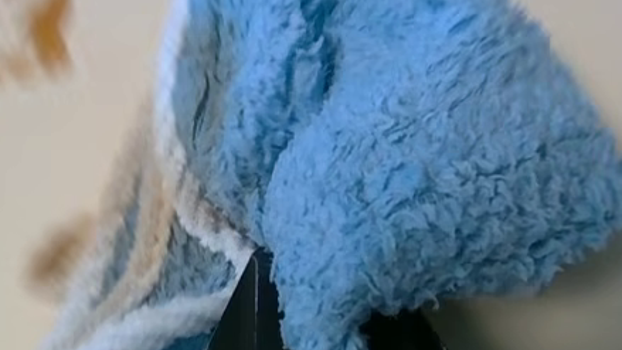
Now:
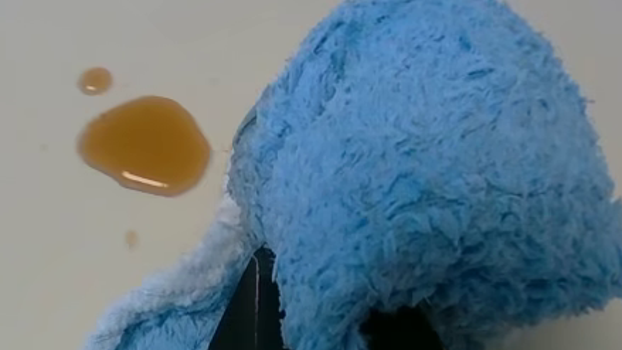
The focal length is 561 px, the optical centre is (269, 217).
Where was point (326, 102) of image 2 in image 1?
moved
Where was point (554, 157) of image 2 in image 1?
moved
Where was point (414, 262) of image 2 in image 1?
moved
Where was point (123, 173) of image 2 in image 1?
out of view
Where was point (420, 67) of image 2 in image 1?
moved
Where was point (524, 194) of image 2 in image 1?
moved
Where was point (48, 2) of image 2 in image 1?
out of view
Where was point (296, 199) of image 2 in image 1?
moved
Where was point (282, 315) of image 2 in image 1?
on the gripper
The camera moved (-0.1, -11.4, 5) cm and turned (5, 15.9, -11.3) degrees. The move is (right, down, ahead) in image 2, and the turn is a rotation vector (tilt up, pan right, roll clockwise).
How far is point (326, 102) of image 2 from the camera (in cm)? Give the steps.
In image 1: it moved, so can't triangulate
Estimated depth ≈ 8.9 cm
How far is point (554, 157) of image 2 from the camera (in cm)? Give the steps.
In image 1: it moved, so can't triangulate
Estimated depth ≈ 7.6 cm
